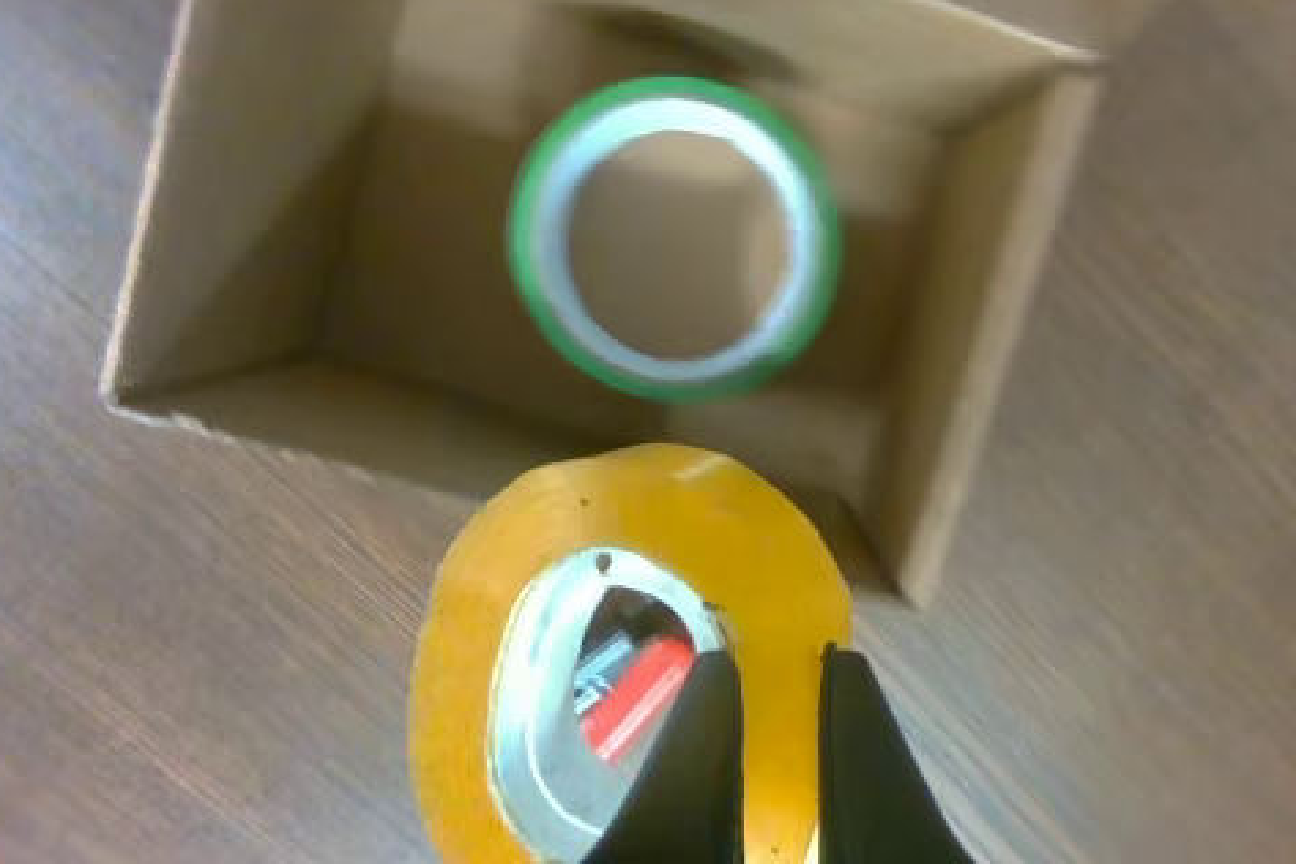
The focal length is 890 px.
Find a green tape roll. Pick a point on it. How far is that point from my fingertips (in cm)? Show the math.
Where the fingertips would meet: at (783, 694), depth: about 9.5 cm
Green tape roll: at (649, 108), depth: about 24.6 cm
Forward = object depth - fingertip depth = 24.6 - 9.5 = 15.1 cm
Right of the fingertips: about -3.7 cm
Down from the fingertips: about -10.7 cm
Total distance = sqrt(forward^2 + right^2 + down^2) = sqrt(15.1^2 + (-3.7)^2 + (-10.7)^2) = 18.9 cm
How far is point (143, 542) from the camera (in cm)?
29.1
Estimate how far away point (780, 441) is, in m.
0.307
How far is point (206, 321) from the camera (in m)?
0.226
